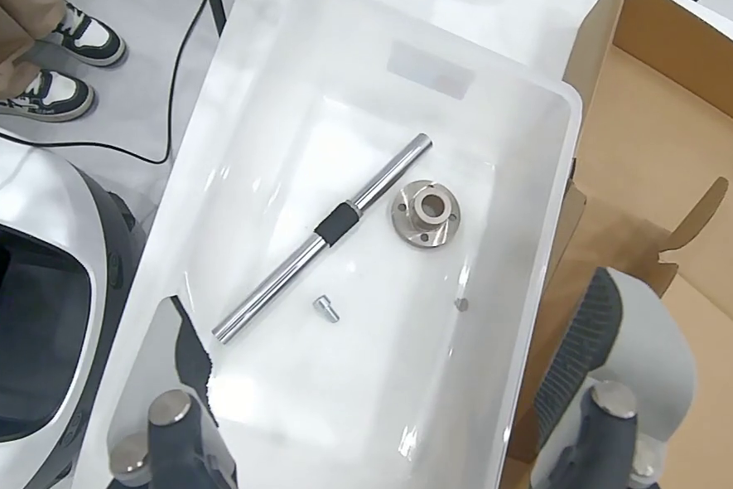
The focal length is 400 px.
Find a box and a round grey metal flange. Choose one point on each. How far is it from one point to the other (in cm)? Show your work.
Box: pixel (722, 188), depth ≈ 23.5 cm
Round grey metal flange: pixel (424, 210), depth ≈ 31.9 cm
Gap in the image plane ≈ 17.9 cm
Depth gap = 31.9 - 23.5 = 8.4 cm
Distance = √(gap in the image plane² + depth gap²) = √(17.9² + 8.4²) = 19.8 cm
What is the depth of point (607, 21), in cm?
33.6
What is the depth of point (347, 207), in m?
0.31
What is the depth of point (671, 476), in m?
0.24
